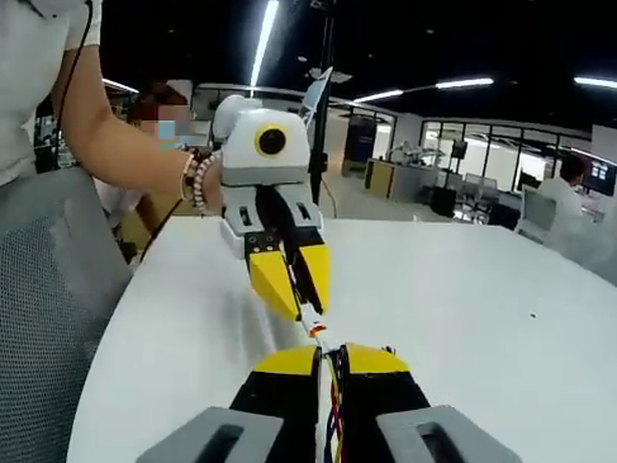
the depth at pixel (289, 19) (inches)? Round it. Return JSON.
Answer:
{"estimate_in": 109}
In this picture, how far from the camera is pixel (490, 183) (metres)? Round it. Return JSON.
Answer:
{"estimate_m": 4.40}
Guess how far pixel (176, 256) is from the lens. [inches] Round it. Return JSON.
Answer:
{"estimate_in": 16}
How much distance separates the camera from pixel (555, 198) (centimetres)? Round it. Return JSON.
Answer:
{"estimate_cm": 129}
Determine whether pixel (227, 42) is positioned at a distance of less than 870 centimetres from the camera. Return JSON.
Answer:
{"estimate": true}
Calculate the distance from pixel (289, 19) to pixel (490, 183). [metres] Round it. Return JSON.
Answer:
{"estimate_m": 4.68}
